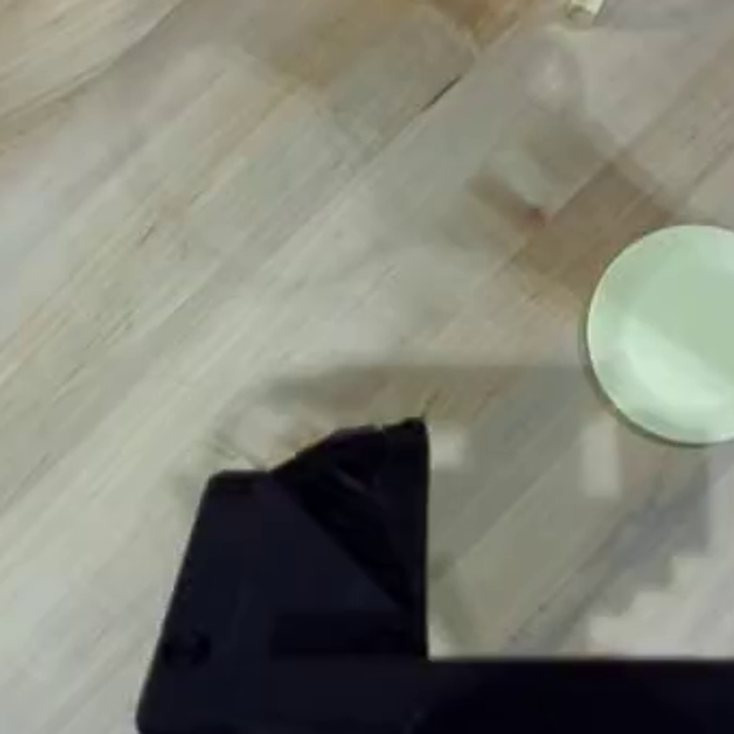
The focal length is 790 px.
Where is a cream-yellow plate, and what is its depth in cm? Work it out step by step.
Pixel: (695, 335)
Endpoints: (695, 224), (695, 444)
Size in the image = 444 − 224 = 220 px
Real size ≈ 11.5 cm
Depth = focal length × real size / size in the image = 790 × 11.5 / 220 = 41.3 cm
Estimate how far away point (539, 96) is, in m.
0.43
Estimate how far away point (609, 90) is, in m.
0.43
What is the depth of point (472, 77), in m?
0.43
